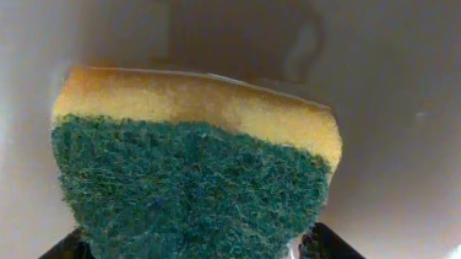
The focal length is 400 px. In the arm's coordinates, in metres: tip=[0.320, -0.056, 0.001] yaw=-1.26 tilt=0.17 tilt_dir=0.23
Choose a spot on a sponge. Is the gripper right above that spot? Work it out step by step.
Sponge: at (198, 156)
Spot straight below the gripper: (200, 242)
Offset right in the image: about -0.001 m
Offset up in the image: about 0.033 m
Image right, in the arm's axes = (cos(yaw), sin(yaw)) = (cos(-1.26), sin(-1.26)) = (0.306, -0.952)
Image up, in the arm's axes = (-sin(yaw), cos(yaw)) = (0.952, 0.306)
Move = offset right * image right + offset up * image up = -0.001 * (0.306, -0.952) + 0.033 * (0.952, 0.306) = (0.031, 0.011) m
Target = tip + move = (0.320, -0.056) + (0.031, 0.011) = (0.351, -0.045) m
Distance to move = sqrt(0.031^2 + 0.011^2) = 0.033 m
Lined up (within 0.02 m)? 0.033 >= 0.02, so no
